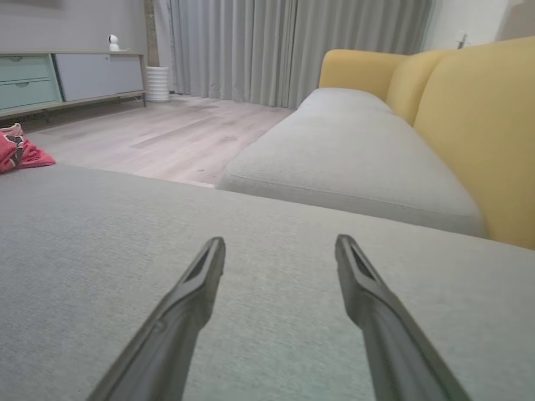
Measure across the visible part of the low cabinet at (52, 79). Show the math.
True size ≈ 36.6 cm
Opposite edges: (49, 52), (56, 107)
Size in the image = √((56 - 49)² + (107 - 52)²) = 55 px
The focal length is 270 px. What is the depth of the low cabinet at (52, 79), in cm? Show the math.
Distance = focal length × true size / size in the image = 270 × 36.6 / 55 = 179.7 cm
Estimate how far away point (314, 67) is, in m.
3.296
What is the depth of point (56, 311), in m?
0.191
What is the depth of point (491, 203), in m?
0.565
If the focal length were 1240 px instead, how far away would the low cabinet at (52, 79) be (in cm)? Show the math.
Distance = focal length × true size / size in the image = 1240 × 36.6 / 55 = 825.2 cm
